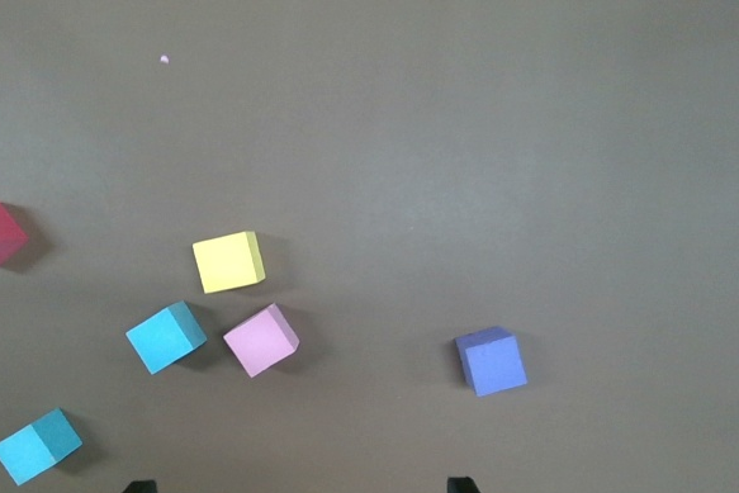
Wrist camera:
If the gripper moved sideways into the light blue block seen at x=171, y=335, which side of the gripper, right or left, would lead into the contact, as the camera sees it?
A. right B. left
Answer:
B.
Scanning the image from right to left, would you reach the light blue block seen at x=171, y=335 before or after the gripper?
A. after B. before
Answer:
A.
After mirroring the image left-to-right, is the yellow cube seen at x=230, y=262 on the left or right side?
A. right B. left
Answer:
A.
